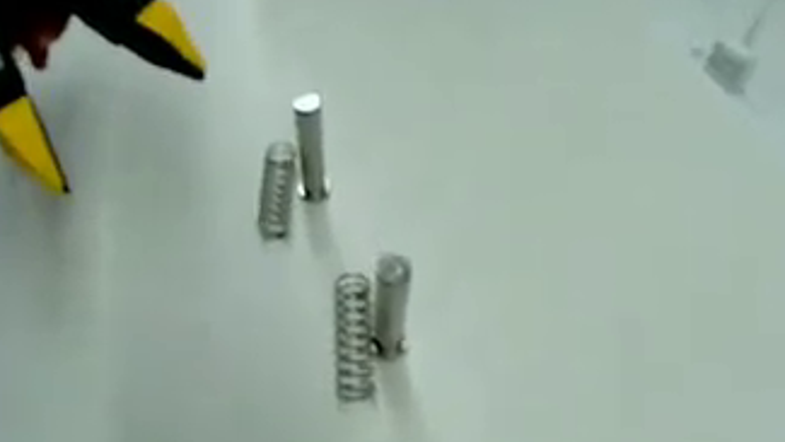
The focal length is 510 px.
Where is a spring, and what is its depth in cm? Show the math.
Pixel: (353, 291)
Edges: (352, 273), (355, 399)
Apparent size = sqrt((355 - 352)^2 + (399 - 273)^2) = 126 px
Real size: about 5.2 cm
Depth = focal length * real size / apparent size = 510 * 5.2 / 126 = 21.0 cm
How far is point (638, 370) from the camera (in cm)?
21.4
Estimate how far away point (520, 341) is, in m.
0.216
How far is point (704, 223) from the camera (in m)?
0.279
